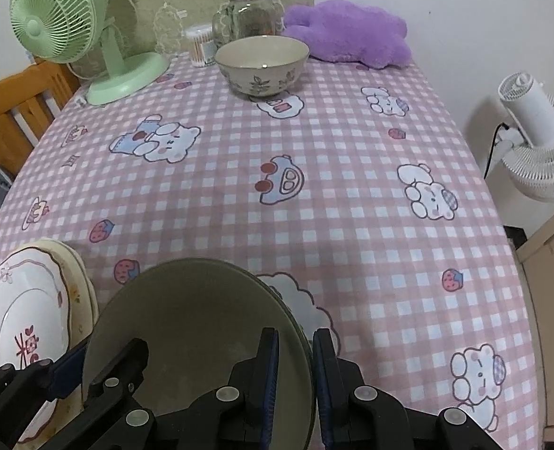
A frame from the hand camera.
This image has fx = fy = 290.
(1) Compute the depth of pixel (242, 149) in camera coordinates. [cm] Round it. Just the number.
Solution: 32
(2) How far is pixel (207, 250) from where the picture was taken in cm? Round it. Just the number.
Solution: 25
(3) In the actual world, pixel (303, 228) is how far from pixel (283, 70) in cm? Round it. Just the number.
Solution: 20
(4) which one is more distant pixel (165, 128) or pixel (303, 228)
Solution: pixel (165, 128)
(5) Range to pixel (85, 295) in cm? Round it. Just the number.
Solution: 19
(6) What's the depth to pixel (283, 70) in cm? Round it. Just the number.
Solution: 31
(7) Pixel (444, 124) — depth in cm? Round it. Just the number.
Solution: 35
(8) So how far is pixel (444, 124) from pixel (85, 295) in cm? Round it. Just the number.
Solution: 47
